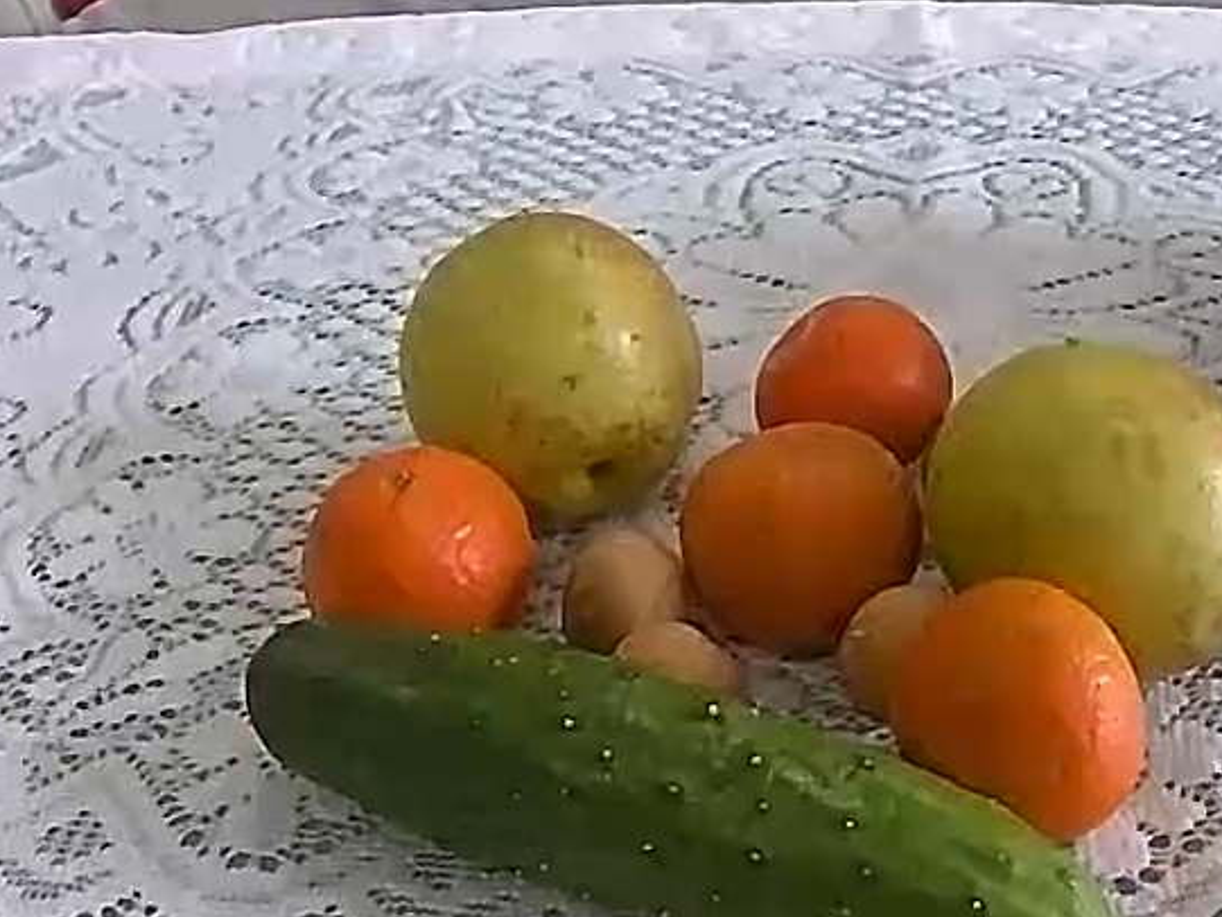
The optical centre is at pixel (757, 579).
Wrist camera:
**Question:** Hey, could you tell me where the cucumber sits relative to the gripper camera? Give me x, y, z in centimetres, with the axes defined as x right, y down, z forward.
**Answer:** -0.9, 3.9, 25.4

**Question:** camera frame is x right, y down, z forward. where is the oranges, in centimetres?
**Answer:** 1.0, -0.5, 31.5

